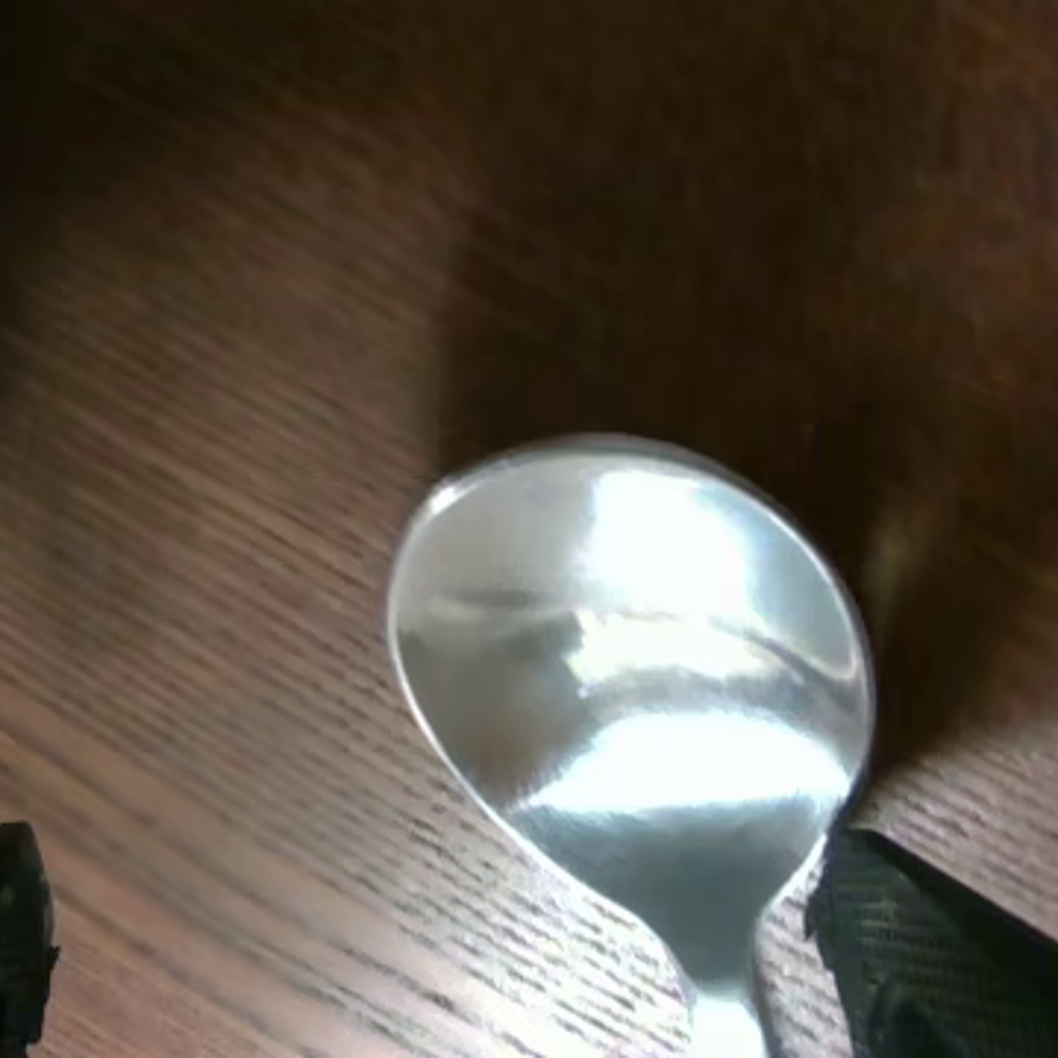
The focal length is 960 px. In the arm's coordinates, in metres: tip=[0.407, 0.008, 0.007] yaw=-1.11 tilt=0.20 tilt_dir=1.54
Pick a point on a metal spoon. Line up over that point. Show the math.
Metal spoon: pixel (630, 650)
Where the gripper would land: (453, 784)
Offset right in the image ≈ 0.019 m
Offset up in the image ≈ 0.022 m
Image right, in the arm's axes = (cos(yaw), sin(yaw)) = (cos(-1.11), sin(-1.11)) = (0.445, -0.896)
Image up, in the arm's axes = (-sin(yaw), cos(yaw)) = (0.896, 0.445)
Move = offset right · image right + offset up · image up = 0.019 · (0.445, -0.896) + 0.022 · (0.896, 0.445) = (0.028, -0.007) m
Goal = tip + move = (0.407, 0.008) + (0.028, -0.007) = (0.435, 0.001) m
Distance to move = √(0.028² + (-0.007)²) = 0.029 m
Lined up to begin with (within 0.02 m)? 0.029 ≥ 0.02, so no
